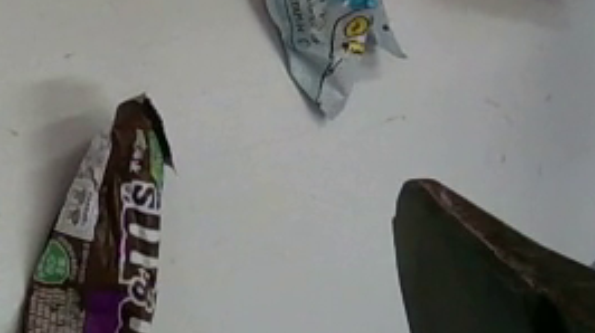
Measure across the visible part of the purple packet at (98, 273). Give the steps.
True size ≈ 4.1 cm
Edge pixels: (38, 263), (155, 283)
Size in the image = √((155 − 38)² + (283 − 263)²) = 119 px
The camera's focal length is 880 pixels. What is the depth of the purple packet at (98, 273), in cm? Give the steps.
Depth = focal length × true size / size in the image = 880 × 4.1 / 119 = 30.3 cm
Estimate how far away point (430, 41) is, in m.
0.506
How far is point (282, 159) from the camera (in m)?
0.407
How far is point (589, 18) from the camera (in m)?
0.672
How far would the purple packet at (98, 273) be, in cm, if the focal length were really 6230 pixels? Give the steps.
Depth = focal length × true size / size in the image = 6230 × 4.1 / 119 = 214.6 cm
